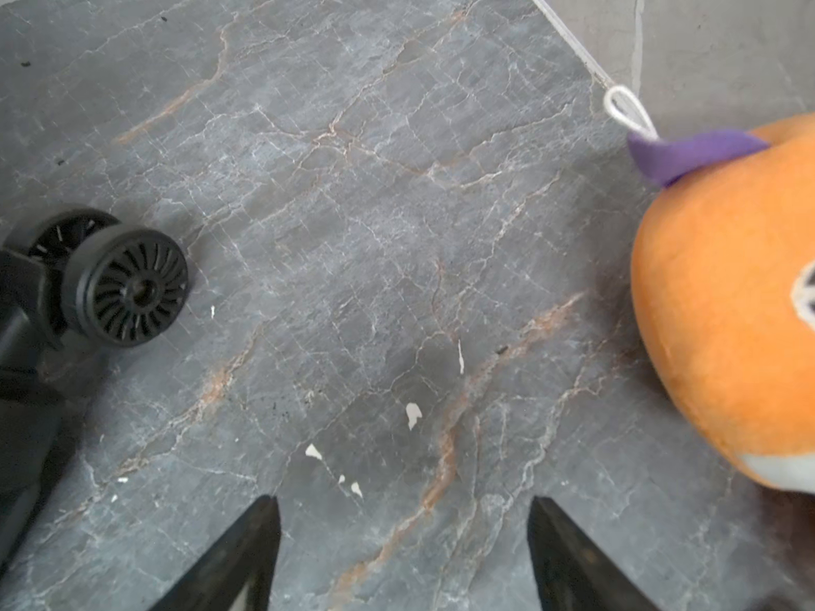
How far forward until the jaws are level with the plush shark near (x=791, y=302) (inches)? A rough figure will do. 1 in
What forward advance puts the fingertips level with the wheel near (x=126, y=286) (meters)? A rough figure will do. 0.07 m
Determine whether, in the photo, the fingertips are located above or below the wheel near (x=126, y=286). Below
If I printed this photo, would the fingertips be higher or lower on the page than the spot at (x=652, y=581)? Higher
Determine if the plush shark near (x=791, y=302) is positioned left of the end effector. No
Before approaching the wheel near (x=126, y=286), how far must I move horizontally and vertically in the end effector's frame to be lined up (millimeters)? Left 122 mm, then up 31 mm
